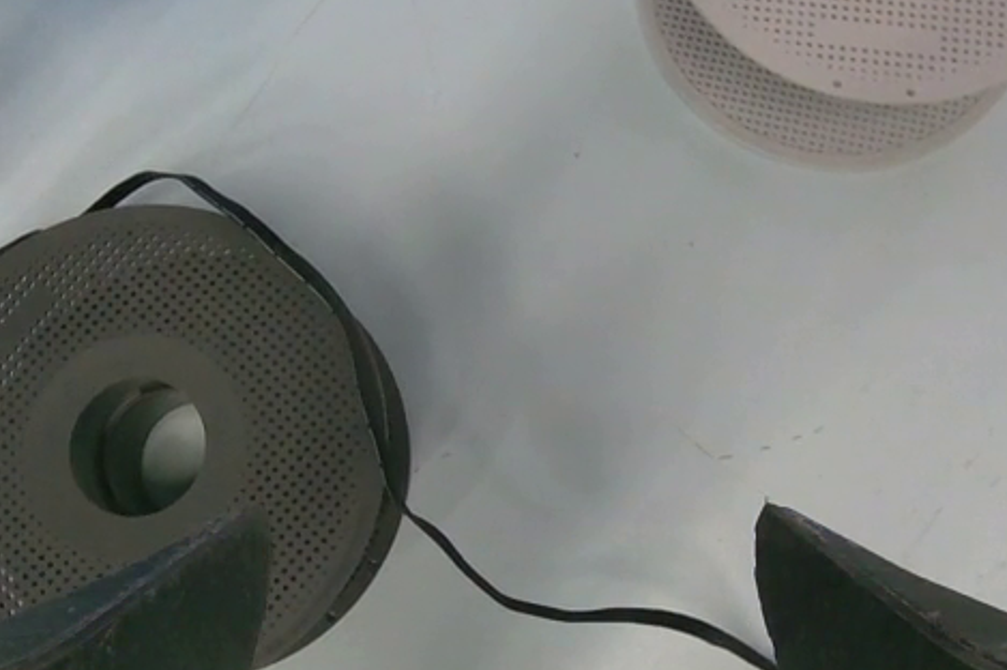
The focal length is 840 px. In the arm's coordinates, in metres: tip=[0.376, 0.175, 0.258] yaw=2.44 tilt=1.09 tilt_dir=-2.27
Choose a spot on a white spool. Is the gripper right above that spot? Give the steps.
White spool: pixel (847, 5)
Spot straight below the gripper: (521, 571)
Gap right in the picture ≈ 0.140 m
Gap up in the picture ≈ 0.231 m
Picture right, in the arm's axes = (cos(yaw), sin(yaw)) = (cos(2.44), sin(2.44)) = (-0.764, 0.645)
Picture up, in the arm's axes = (-sin(yaw), cos(yaw)) = (-0.645, -0.764)
Move = gap right × picture right + gap up × picture up = 0.140 × (-0.764, 0.645) + 0.231 × (-0.645, -0.764) = (-0.256, -0.086) m
Goal = tip + move = (0.376, 0.175) + (-0.256, -0.086) = (0.120, 0.089) m
Length of the move = √((-0.256)² + (-0.086)²) = 0.270 m
Lined up (within 0.02 m)? 0.270 ≥ 0.02, so no
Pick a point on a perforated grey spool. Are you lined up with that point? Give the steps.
Perforated grey spool: pixel (159, 295)
Spot straight below the gripper: (521, 571)
Gap right in the picture ≈ -0.144 m
Gap up in the picture ≈ 0.108 m
Picture right, in the arm's axes = (cos(yaw), sin(yaw)) = (cos(2.44), sin(2.44)) = (-0.764, 0.645)
Picture up, in the arm's axes = (-sin(yaw), cos(yaw)) = (-0.645, -0.764)
Move = gap right × picture right + gap up × picture up = -0.144 × (-0.764, 0.645) + 0.108 × (-0.645, -0.764) = (0.040, -0.175) m
Goal = tip + move = (0.376, 0.175) + (0.040, -0.175) = (0.416, 0.000) m
Length of the move = √(0.040² + (-0.175)²) = 0.180 m
Lined up (within 0.02 m)? 0.180 ≥ 0.02, so no
